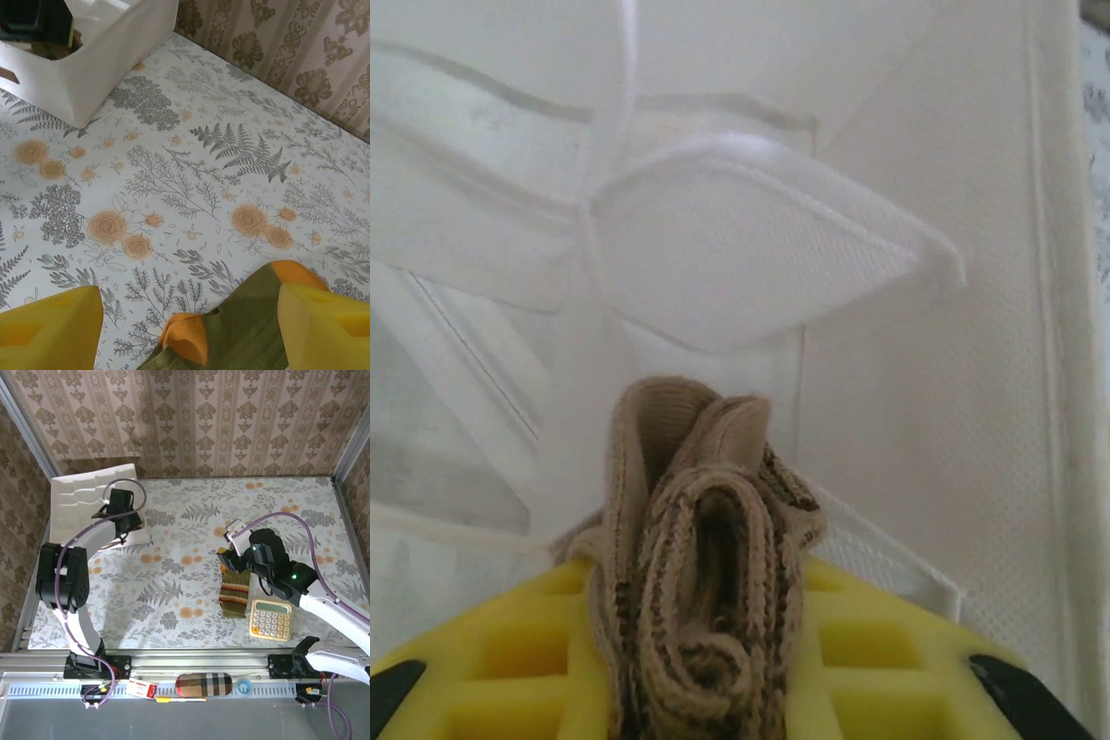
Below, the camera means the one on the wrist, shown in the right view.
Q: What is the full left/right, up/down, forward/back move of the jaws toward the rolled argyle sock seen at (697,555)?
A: left 0.0 centimetres, up 1.4 centimetres, back 0.7 centimetres
